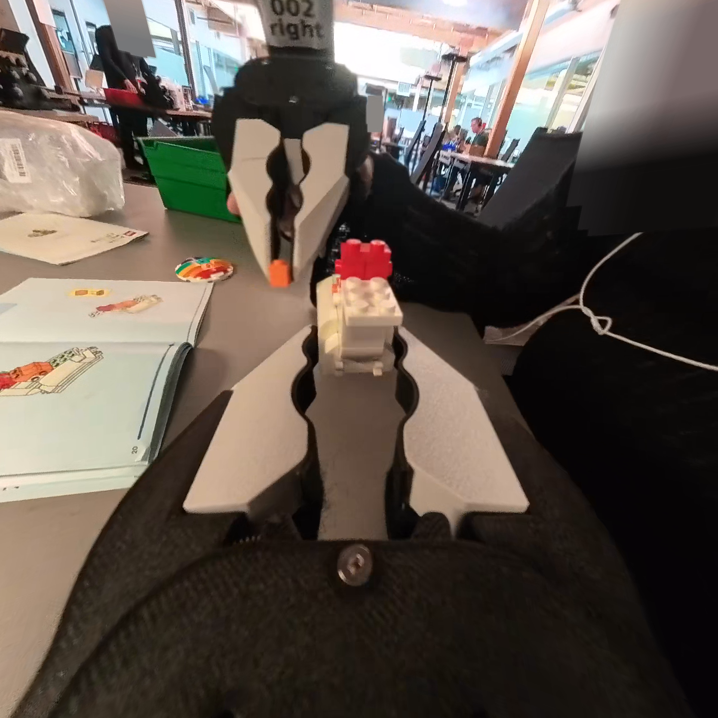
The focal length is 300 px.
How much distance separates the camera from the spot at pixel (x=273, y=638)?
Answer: 4.2 centimetres
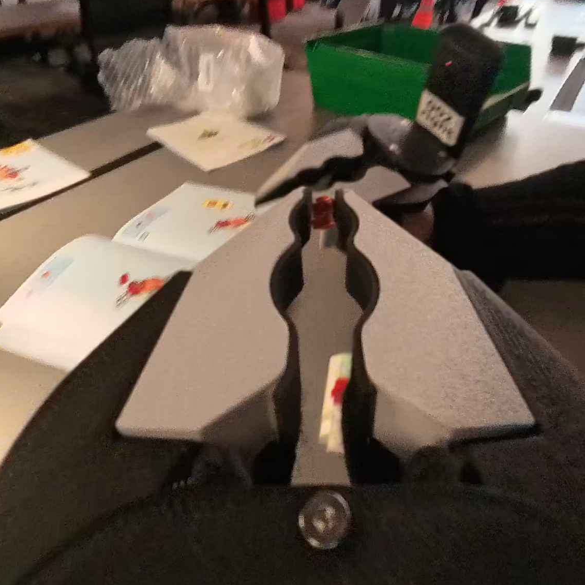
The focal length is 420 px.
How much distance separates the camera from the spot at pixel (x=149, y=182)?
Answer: 50.1 centimetres
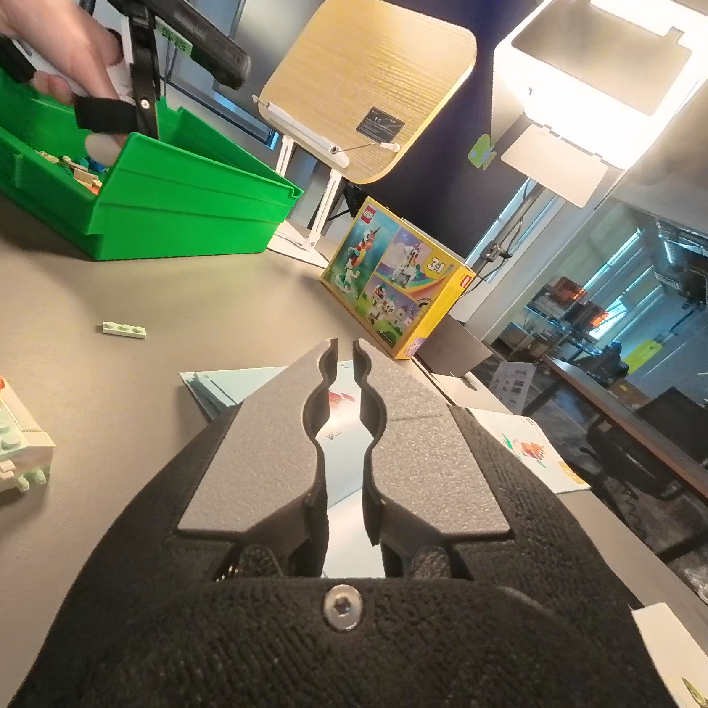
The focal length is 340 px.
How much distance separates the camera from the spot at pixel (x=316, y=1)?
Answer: 120.6 centimetres
